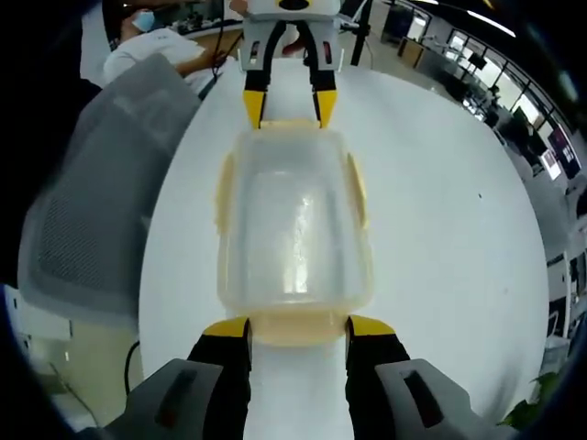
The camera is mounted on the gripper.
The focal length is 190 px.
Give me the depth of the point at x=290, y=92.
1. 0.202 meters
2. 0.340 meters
2. 0.340 meters

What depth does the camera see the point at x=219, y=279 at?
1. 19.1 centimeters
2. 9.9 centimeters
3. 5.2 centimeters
1. 19.1 centimeters

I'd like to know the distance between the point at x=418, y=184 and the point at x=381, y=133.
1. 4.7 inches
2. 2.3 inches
1. 4.7 inches

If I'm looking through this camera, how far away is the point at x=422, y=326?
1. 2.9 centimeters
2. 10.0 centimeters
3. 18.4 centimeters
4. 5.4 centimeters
3. 18.4 centimeters

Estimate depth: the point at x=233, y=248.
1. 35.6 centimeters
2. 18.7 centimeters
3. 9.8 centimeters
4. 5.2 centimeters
2. 18.7 centimeters

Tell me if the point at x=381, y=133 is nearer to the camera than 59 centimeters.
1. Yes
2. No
1. Yes

